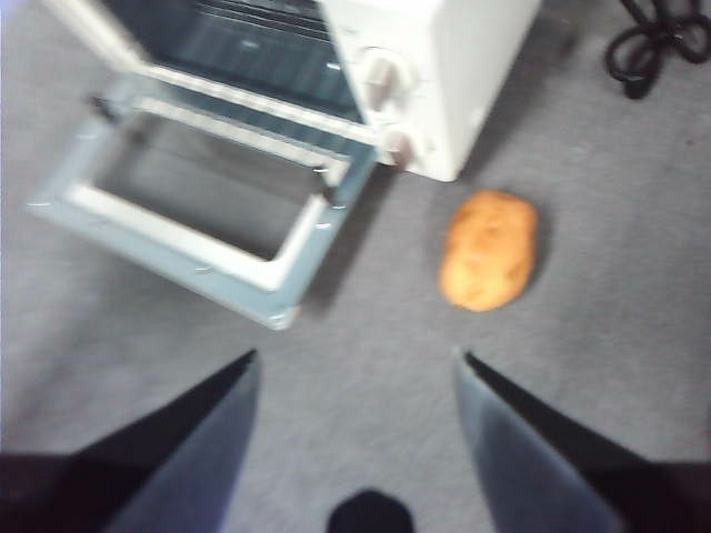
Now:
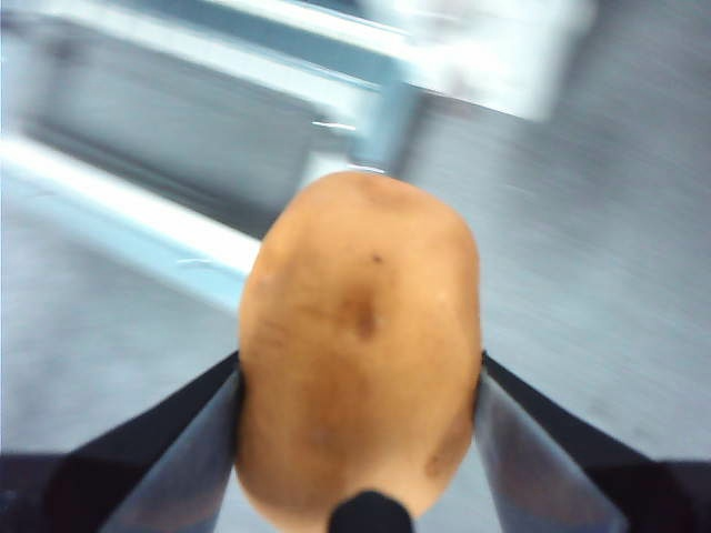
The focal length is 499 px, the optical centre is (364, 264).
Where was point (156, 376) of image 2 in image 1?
[158, 376]
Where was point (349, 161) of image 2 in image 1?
[329, 212]
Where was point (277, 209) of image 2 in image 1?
[273, 245]
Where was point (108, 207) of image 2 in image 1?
[150, 232]
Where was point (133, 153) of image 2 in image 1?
[172, 207]
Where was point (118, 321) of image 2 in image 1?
[135, 331]
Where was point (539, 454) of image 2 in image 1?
on the gripper
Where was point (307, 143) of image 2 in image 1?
[300, 201]
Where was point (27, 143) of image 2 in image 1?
[97, 191]
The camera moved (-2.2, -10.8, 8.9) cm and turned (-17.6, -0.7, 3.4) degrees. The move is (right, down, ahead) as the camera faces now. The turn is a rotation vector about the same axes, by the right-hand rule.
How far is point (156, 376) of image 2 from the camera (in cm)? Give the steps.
Same point in image 1: (158, 376)
Lens distortion: small
Without the rotation = (158, 376) rotated by (17.6, 0.7, -3.4) degrees = (172, 232)
Disparity in y = 232 - 376 = -144 px
Pixels from centre = 232 - 264 = -32 px
Depth = (focal length · move down - pixels from centre · move ahead) / disparity = (499 · (-10.8) - (-32) · 8.9) / (-144) = (-5389.2 - (-284.8)) / (-144) = -5104.4 / (-144) = 35.4 cm
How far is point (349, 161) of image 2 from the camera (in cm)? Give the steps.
Same point in image 1: (329, 212)
Lens distortion: small
Without the rotation = (329, 212) rotated by (17.6, 0.7, -3.4) degrees = (324, 49)
Disparity in y = 49 - 161 = -112 px
Pixels from centre = 49 - 264 = -215 px
Depth = (focal length · move down - pixels from centre · move ahead) / disparity = (499 · (-10.8) - (-215) · 8.9) / (-112) = (-5389.2 - (-1913.5)) / (-112) = -3475.7 / (-112) = 31.0 cm
